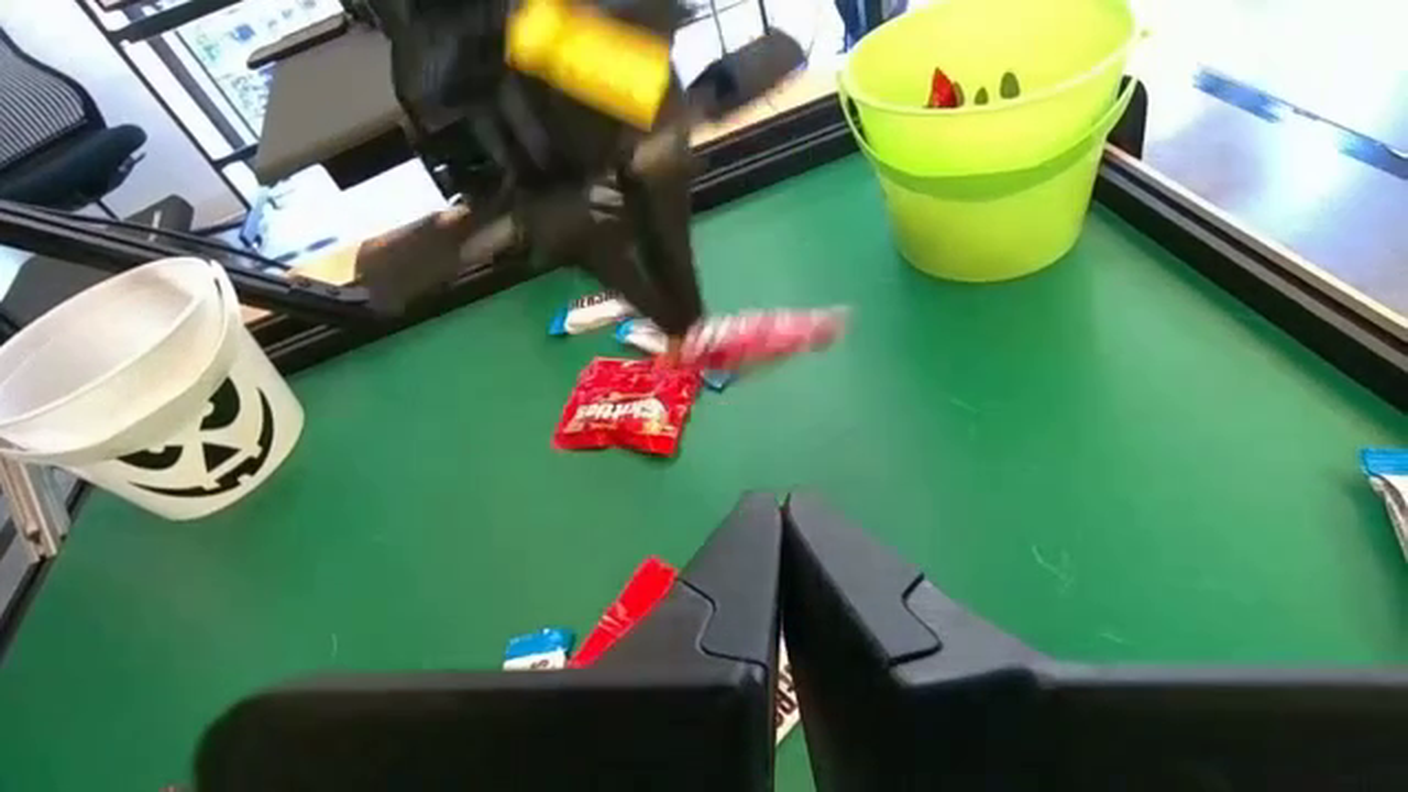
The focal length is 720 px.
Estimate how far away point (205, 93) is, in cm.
274.4
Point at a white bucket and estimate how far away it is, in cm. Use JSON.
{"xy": [139, 392], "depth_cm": 39.0}
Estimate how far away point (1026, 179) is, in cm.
35.5
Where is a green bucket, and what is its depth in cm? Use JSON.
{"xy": [995, 137], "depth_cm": 33.6}
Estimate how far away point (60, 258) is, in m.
0.461
